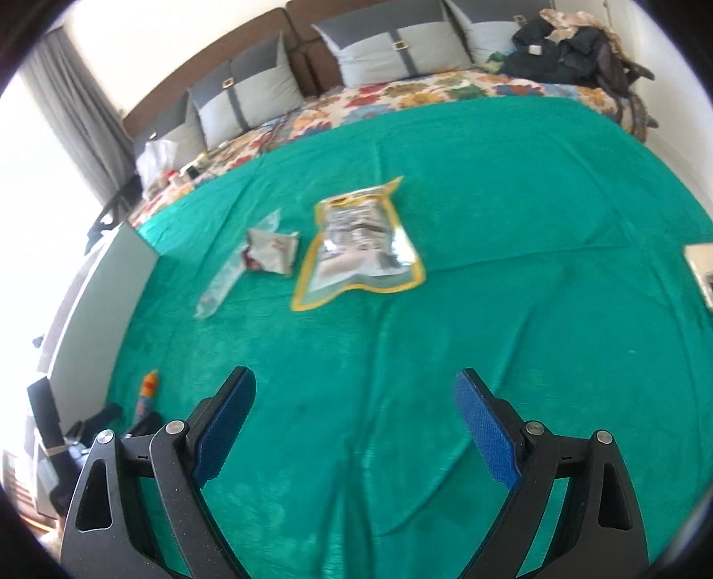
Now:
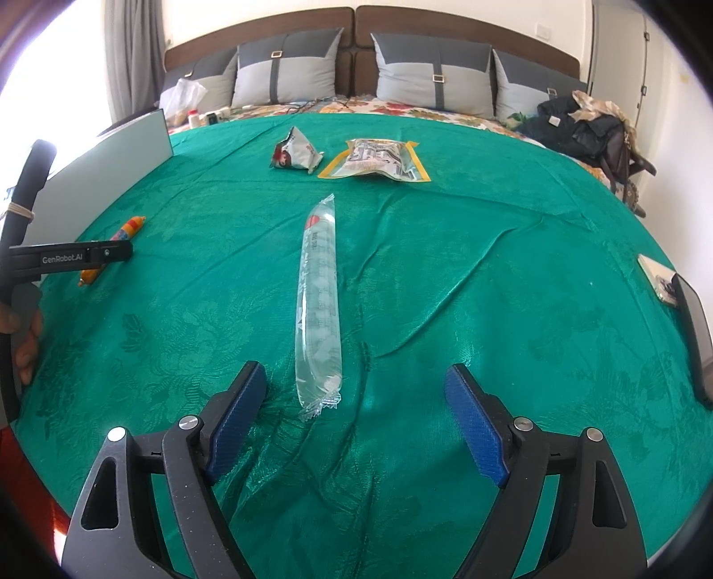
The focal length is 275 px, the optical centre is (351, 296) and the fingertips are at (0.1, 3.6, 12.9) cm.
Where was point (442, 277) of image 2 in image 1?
[449, 430]
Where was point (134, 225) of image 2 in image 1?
[151, 385]
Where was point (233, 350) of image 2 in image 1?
[276, 530]
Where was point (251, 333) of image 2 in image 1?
[284, 515]
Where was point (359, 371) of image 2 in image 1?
[368, 547]
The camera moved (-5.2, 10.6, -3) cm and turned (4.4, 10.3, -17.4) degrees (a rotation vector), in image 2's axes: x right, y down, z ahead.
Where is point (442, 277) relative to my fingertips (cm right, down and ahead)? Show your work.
In image 1: (449, 430)
Lens distortion: too large to triangulate
Depth by eye ≈ 16.2 cm
Right of the camera ≈ 5.5 cm
Down from the camera ≈ -1.2 cm
Offset = (right, down, depth) − fingertips = (5.5, -1.2, 16.2) − (0.1, 3.6, 12.9) = (5.4, -4.8, 3.3) cm
Between the fingers? no
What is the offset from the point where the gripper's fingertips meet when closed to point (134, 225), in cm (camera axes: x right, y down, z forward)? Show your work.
In image 1: (151, 385)
Lens distortion: too large to triangulate
Depth by eye ≈ 20.3 cm
Right of the camera ≈ -21.5 cm
Down from the camera ≈ -7.1 cm
Offset = (right, down, depth) − fingertips = (-21.5, -7.1, 20.3) − (0.1, 3.6, 12.9) = (-21.6, -10.7, 7.4) cm
Between the fingers? no
